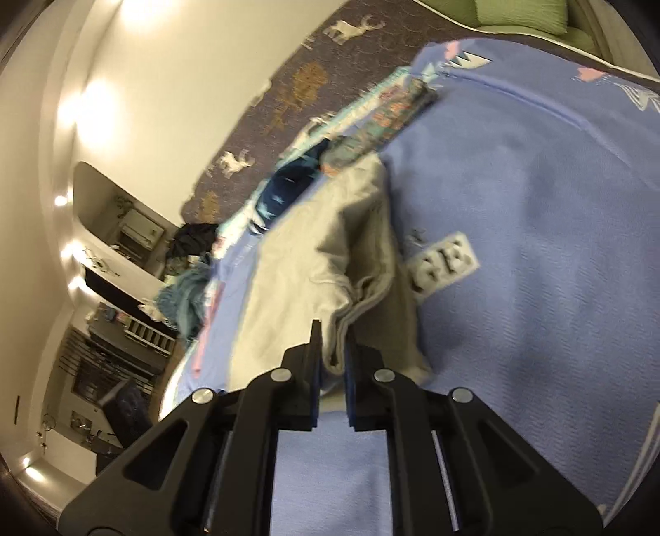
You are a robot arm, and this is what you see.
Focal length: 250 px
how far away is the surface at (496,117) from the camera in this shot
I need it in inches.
Around 7.7 inches

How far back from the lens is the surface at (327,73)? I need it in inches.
Around 36.4 inches

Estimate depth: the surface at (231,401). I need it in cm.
Around 6.9 centimetres

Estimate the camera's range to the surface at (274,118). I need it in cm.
Around 111.7 centimetres

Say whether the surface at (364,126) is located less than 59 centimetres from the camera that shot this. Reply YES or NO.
YES

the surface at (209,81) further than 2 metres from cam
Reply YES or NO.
NO

